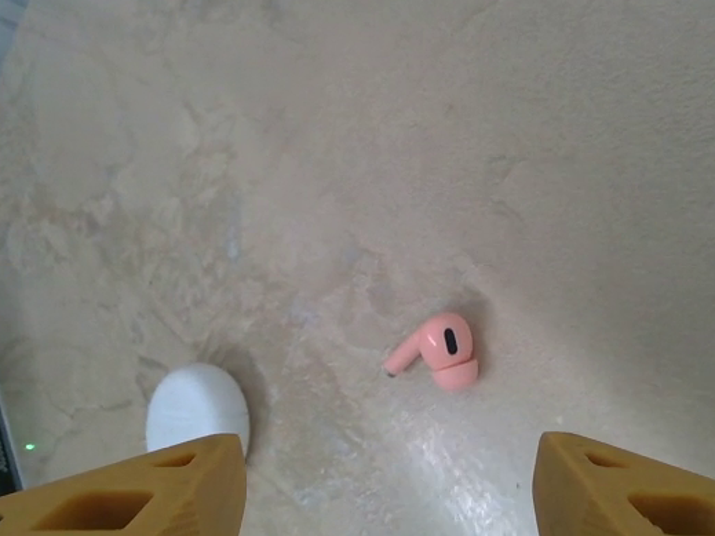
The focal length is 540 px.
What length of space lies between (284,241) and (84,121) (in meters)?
0.202

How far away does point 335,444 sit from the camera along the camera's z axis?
18.6 centimetres

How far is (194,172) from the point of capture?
25.7 centimetres

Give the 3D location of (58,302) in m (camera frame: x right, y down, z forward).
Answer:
(-0.176, 0.020, 0.329)

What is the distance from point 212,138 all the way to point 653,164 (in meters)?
0.187

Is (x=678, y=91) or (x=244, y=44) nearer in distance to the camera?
(x=678, y=91)

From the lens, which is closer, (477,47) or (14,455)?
(477,47)

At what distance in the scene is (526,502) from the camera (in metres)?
0.143

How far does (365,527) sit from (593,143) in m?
0.135

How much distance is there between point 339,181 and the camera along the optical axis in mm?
199

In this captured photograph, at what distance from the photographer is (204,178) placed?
252 millimetres

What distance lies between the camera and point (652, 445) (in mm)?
125

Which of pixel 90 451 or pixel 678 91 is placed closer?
pixel 678 91

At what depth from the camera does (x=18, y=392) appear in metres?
0.349

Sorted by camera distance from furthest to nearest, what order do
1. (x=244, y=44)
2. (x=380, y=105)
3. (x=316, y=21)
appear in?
(x=244, y=44)
(x=316, y=21)
(x=380, y=105)

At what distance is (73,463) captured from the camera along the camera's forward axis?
0.970 feet

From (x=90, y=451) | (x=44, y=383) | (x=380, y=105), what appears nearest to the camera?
(x=380, y=105)

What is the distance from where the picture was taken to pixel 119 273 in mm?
290

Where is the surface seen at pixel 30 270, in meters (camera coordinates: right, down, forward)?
(-0.211, 0.002, 0.360)

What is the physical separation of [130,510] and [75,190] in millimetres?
305

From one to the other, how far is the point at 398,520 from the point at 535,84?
5.41 inches

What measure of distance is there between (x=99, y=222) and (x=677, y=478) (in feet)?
1.008

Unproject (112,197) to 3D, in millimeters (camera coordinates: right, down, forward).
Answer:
(-134, -39, 304)
